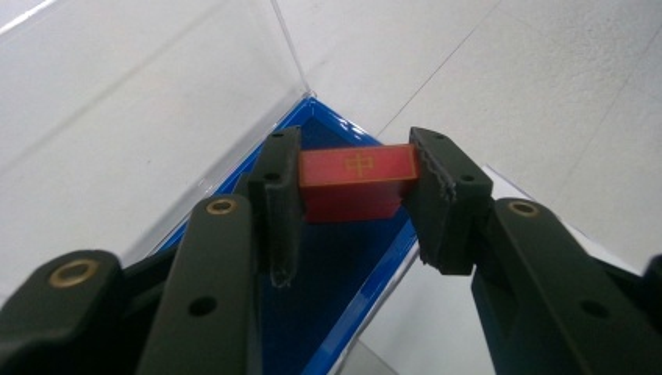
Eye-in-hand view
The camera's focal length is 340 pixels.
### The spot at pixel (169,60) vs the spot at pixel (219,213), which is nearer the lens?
The spot at pixel (219,213).

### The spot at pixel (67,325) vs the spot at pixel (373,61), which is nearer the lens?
The spot at pixel (67,325).

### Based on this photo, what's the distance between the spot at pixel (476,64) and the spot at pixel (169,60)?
18.1 centimetres.

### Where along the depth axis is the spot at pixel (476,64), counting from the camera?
20.3 centimetres.

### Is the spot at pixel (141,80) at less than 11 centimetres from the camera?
Nope.

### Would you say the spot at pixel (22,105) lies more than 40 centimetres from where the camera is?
Nope.

